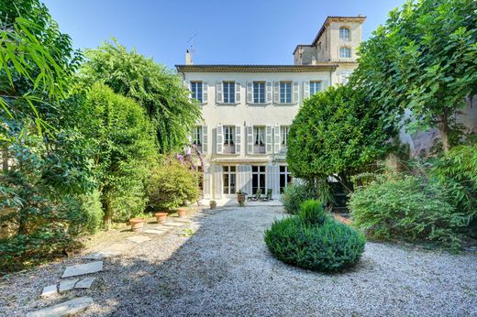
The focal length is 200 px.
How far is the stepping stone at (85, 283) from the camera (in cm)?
259.7
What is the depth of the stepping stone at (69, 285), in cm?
258.0
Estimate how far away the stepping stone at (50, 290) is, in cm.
242.9
